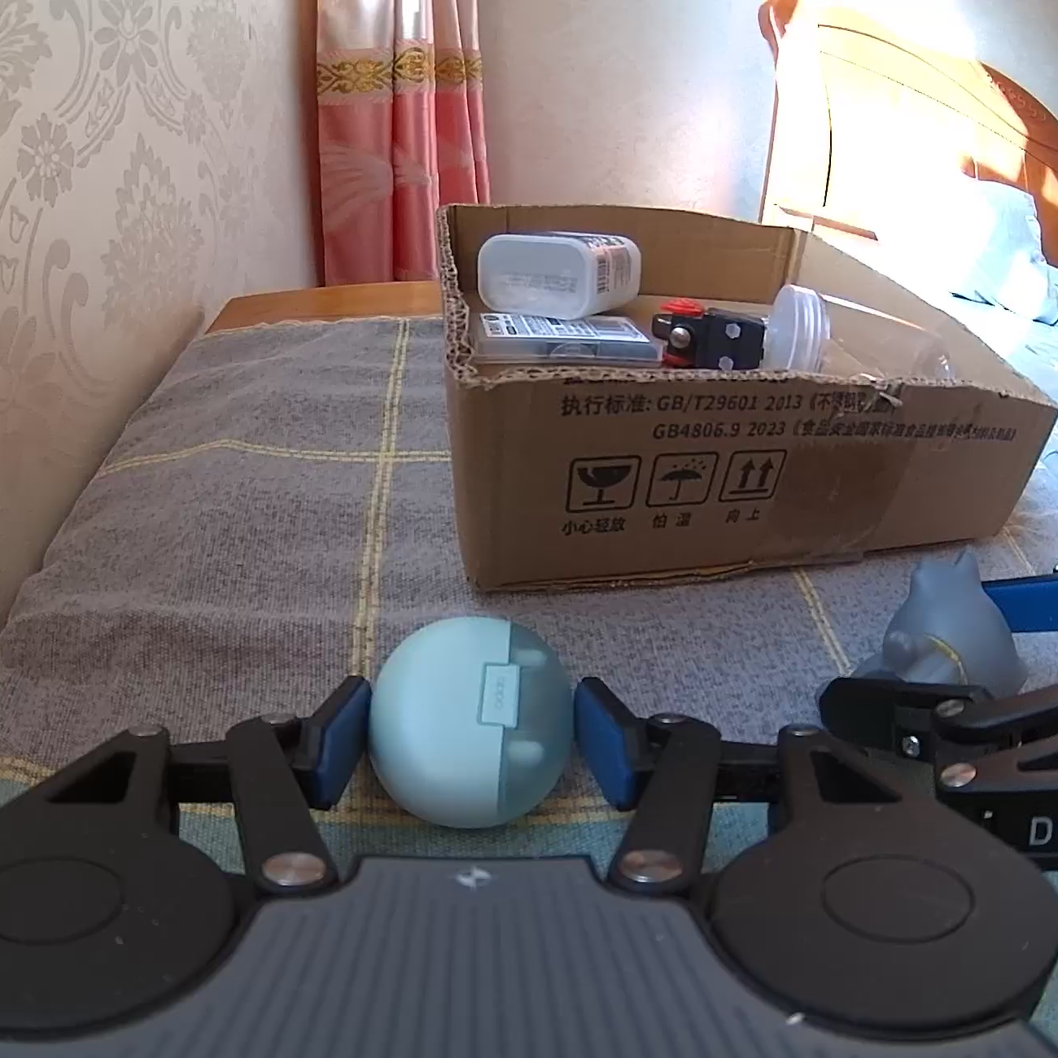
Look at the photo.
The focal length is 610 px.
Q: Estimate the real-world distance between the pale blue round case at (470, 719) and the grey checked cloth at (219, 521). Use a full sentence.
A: As the crow flies, the pale blue round case at (470, 719) to the grey checked cloth at (219, 521) is 13.4 centimeters.
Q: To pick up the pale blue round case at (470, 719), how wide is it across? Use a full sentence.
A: A grasp on the pale blue round case at (470, 719) requires a jaw opening of about 4.6 centimeters.
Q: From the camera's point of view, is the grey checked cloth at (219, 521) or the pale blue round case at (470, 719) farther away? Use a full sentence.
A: Seen from the camera, of the pale blue round case at (470, 719) and the grey checked cloth at (219, 521) the further one is the grey checked cloth.
